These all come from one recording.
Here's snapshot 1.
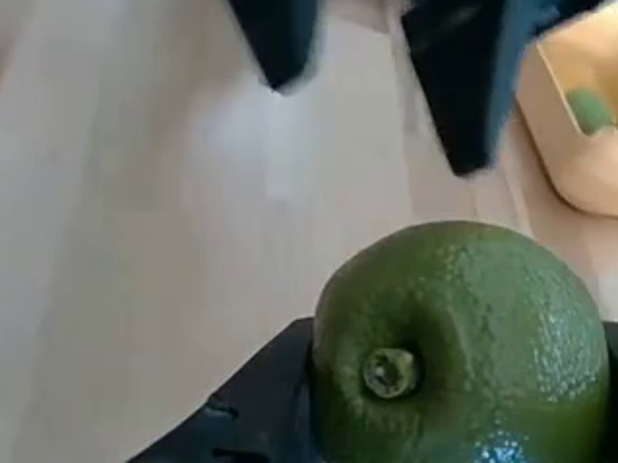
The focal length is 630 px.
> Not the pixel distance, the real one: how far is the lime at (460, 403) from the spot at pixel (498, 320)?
about 12 millimeters
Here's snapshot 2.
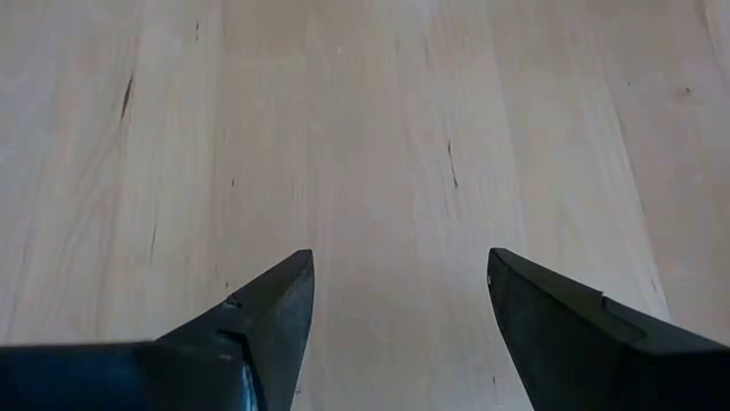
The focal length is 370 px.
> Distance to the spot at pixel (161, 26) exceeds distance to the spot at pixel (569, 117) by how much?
about 42 millimeters
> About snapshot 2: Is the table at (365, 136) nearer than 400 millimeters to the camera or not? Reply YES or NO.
YES
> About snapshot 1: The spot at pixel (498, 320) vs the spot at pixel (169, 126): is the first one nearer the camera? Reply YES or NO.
YES
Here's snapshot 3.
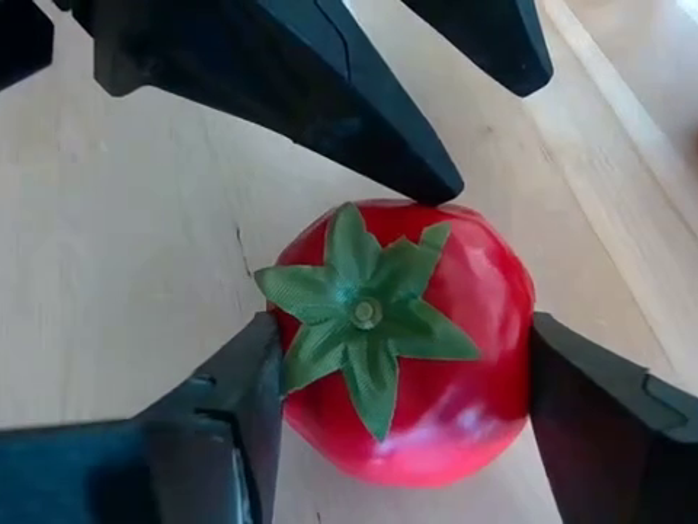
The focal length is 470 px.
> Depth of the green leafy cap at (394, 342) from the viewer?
about 90 millimeters
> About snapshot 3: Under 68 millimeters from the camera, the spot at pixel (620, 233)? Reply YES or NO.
NO
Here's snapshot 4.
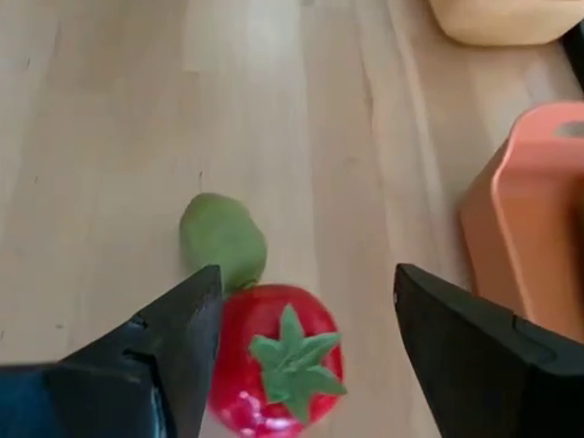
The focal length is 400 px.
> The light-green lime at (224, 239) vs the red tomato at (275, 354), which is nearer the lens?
the red tomato
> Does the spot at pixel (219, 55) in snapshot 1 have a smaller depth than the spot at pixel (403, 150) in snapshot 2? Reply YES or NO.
NO
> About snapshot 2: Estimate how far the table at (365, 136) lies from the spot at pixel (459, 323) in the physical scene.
about 91 millimeters
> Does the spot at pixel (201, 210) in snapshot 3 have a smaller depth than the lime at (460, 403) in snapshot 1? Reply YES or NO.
NO
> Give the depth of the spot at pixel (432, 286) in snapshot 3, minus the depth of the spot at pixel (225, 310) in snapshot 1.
-221 millimeters
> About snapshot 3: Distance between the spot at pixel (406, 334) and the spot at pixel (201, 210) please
about 115 millimeters
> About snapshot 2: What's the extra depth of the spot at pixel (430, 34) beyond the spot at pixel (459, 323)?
about 36 millimeters
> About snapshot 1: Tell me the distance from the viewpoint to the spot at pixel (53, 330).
about 282 millimeters
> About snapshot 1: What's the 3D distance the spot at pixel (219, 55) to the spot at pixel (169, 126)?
about 78 millimeters
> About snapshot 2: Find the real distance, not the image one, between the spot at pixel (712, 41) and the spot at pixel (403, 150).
about 145 millimeters
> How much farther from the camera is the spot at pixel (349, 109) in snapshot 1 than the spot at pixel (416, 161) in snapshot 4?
143 millimeters
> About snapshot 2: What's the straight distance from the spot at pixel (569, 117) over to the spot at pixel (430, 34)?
about 76 millimeters
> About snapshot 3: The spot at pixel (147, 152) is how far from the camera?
about 192 millimeters
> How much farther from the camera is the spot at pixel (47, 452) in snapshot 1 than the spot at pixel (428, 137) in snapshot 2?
85 millimeters
